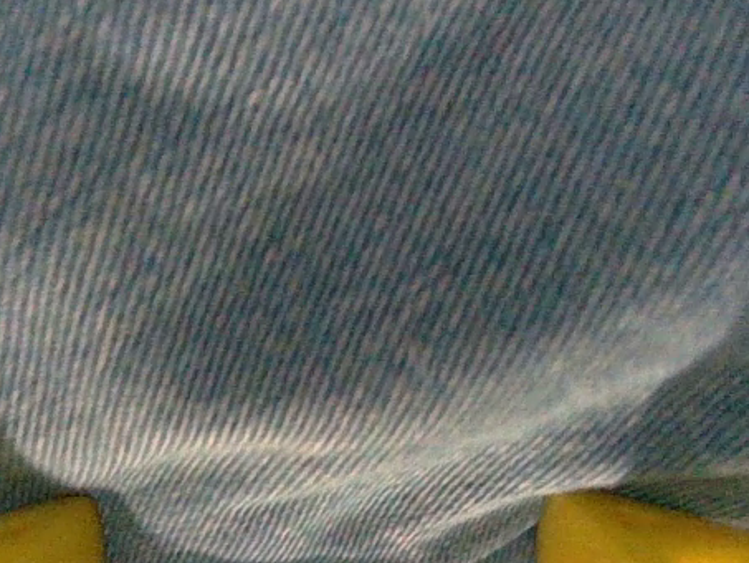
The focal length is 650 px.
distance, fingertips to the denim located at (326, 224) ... 0.05 m
